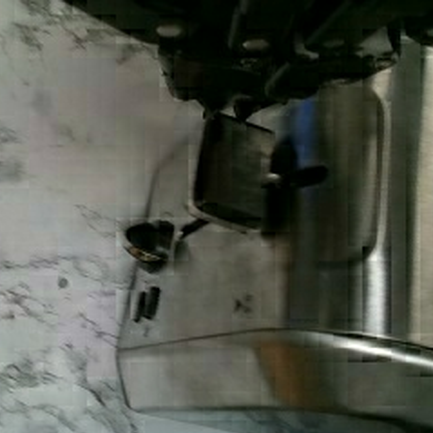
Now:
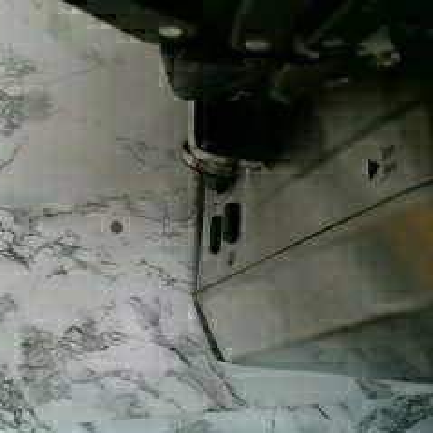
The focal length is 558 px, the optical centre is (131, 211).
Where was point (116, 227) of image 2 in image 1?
[62, 283]
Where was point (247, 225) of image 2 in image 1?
[161, 310]
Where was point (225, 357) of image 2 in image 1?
[131, 406]
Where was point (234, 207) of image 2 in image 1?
[156, 290]
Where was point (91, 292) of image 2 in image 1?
[33, 337]
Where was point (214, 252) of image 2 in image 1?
[136, 322]
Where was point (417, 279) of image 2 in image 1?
[253, 389]
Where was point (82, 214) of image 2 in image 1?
[35, 269]
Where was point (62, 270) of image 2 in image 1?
[10, 315]
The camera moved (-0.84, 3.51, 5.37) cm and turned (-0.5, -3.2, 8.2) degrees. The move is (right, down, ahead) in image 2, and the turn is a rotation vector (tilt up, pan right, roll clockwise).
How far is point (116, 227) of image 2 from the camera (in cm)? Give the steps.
In image 1: (62, 283)
Lens distortion: small
Corrected for the turn = (62, 283) rotated by (0.5, 3.2, -8.2) degrees = (104, 285)
Disparity in y = 285 − 227 = 58 px
Pixels from centre = 285 − 211 = 74 px
Depth = (focal length × move down − pixels from centre × move ahead) / disparity = (558 × 3.51 − 74 × 5.37) / 58 = (1958.58 − 397.38) / 58 = 1561.2 / 58 = 26.9 cm
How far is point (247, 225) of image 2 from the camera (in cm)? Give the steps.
In image 1: (161, 310)
Lens distortion: small
Corrected for the turn = (161, 310) rotated by (0.5, 3.2, -8.2) degrees = (206, 298)
Disparity in y = 298 − 225 = 73 px
Pixels from centre = 298 − 211 = 87 px
Depth = (focal length × move down − pixels from centre × move ahead) / disparity = (558 × 3.51 − 87 × 5.37) / 73 = (1958.58 − 467.19) / 73 = 1491.39 / 73 = 20.4 cm
